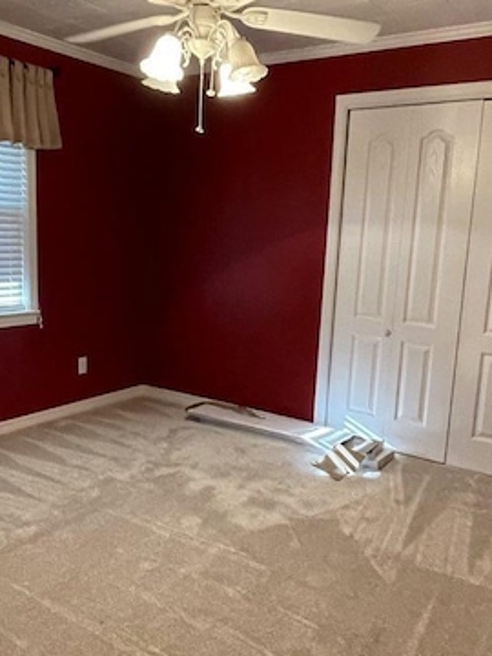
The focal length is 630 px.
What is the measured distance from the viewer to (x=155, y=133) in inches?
190

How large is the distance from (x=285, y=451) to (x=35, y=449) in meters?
1.54

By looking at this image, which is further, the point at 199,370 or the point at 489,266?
the point at 199,370

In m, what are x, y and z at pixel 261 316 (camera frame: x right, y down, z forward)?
(0.10, -0.07, 4.52)

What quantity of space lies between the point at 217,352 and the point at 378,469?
1.57 m

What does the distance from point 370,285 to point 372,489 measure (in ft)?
4.23

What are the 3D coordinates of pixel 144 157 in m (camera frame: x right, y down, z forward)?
(-0.79, -1.29, 4.81)

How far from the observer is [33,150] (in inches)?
156

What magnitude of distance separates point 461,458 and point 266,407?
1387 millimetres

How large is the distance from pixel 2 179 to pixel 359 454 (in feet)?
9.03

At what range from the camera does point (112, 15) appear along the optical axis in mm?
3494

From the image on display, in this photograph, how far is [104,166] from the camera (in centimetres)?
449

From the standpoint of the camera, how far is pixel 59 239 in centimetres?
423

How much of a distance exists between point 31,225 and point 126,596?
8.46 ft

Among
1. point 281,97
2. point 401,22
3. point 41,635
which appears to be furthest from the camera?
point 281,97

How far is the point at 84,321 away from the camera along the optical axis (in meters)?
4.52

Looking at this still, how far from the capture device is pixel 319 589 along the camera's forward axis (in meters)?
2.44

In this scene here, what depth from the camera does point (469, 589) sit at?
2.50m

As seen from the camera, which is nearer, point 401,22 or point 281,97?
point 401,22

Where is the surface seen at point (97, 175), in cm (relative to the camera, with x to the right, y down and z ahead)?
(-106, -106, 444)

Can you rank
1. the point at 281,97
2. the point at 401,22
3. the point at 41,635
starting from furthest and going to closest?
the point at 281,97
the point at 401,22
the point at 41,635

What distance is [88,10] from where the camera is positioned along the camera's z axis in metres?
3.41

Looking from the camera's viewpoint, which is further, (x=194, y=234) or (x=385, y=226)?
(x=194, y=234)
